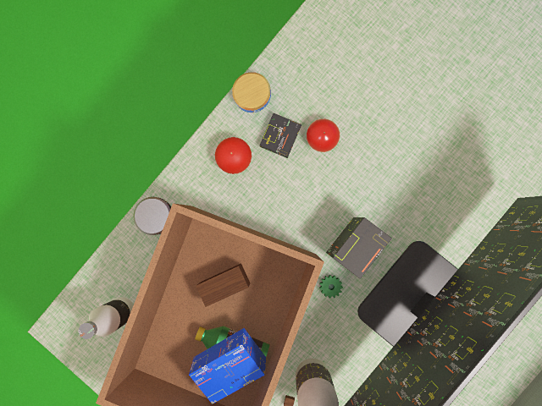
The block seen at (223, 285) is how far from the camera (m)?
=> roughly 1.17 m
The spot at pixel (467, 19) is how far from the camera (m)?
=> roughly 1.25 m
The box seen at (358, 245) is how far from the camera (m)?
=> roughly 1.08 m
